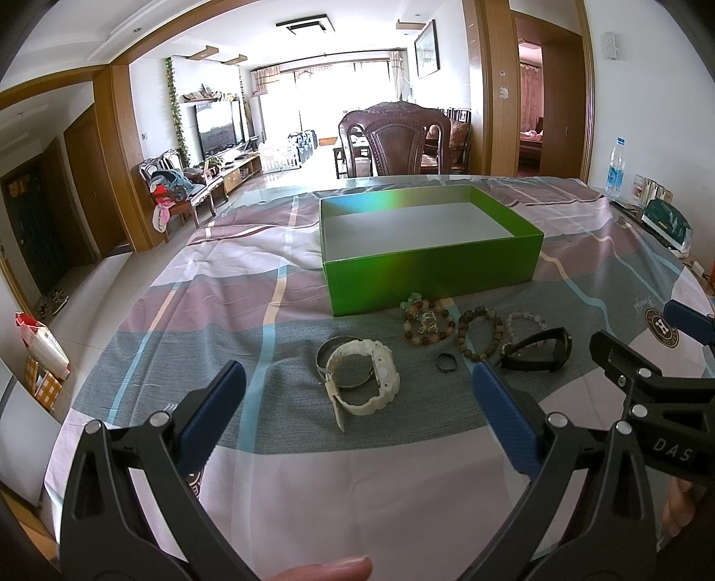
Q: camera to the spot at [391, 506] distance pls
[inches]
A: About 5.7 inches.
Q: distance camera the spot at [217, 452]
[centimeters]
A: About 18.1 centimeters.
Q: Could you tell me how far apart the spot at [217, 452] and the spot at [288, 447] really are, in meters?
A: About 0.066 meters.
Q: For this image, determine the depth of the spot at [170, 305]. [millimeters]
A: About 358 millimeters.
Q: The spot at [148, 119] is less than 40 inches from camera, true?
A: No.
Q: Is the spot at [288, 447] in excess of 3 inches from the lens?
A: Yes.
